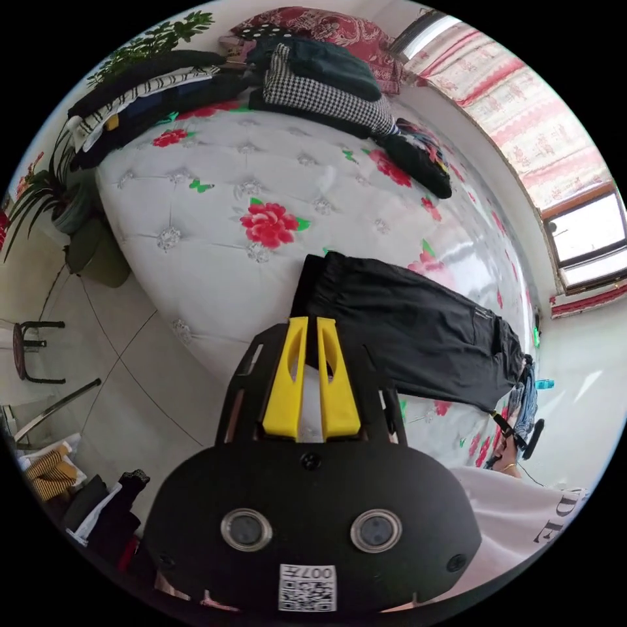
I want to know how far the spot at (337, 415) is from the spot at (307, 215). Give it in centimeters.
My estimate is 23.9 cm.
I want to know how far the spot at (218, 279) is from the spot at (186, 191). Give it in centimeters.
My estimate is 14.1 cm.
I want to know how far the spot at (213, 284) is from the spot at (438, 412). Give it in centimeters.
My estimate is 38.2 cm.
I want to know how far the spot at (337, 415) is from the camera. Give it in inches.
Looks like 2.5 in.
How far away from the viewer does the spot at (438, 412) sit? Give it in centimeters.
That's 24.9 cm.
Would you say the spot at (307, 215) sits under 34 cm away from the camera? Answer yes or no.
yes
